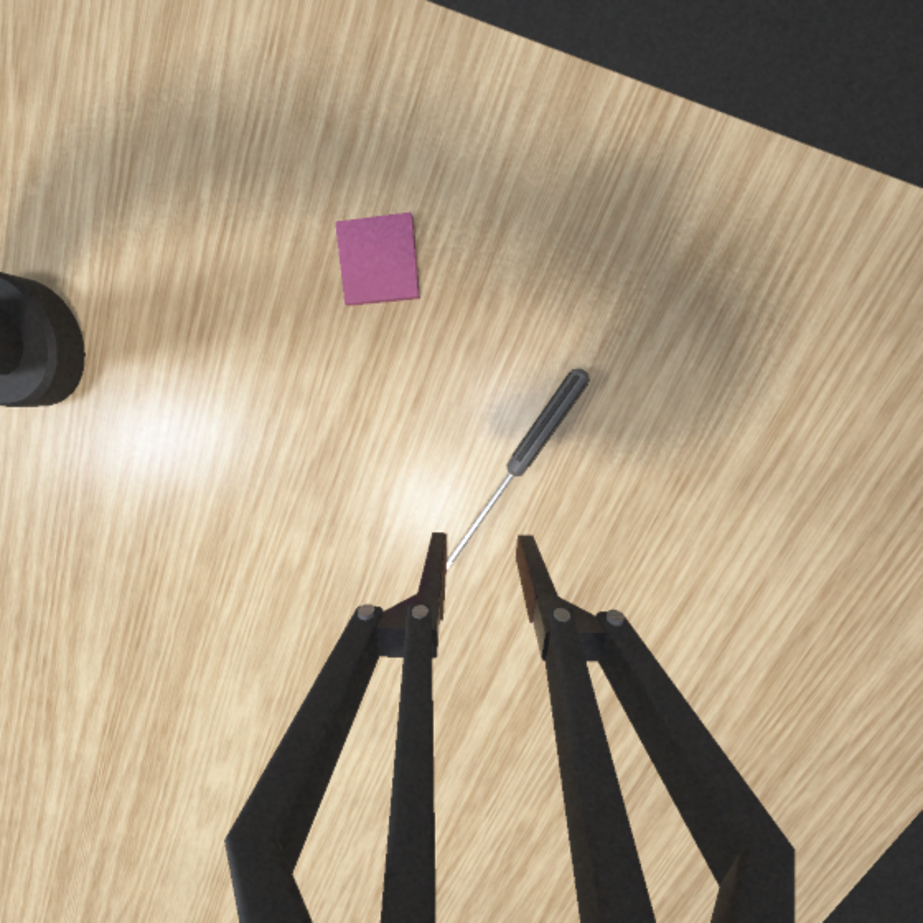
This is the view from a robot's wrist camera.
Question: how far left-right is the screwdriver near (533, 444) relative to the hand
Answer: right 3.6 cm

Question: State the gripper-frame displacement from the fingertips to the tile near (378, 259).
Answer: left 6.0 cm, up 11.7 cm, forward 13.0 cm

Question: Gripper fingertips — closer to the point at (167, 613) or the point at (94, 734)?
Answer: the point at (167, 613)

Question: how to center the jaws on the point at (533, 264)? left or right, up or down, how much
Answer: right 3.5 cm, up 11.4 cm

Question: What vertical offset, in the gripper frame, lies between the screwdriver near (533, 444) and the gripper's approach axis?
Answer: up 1.1 cm

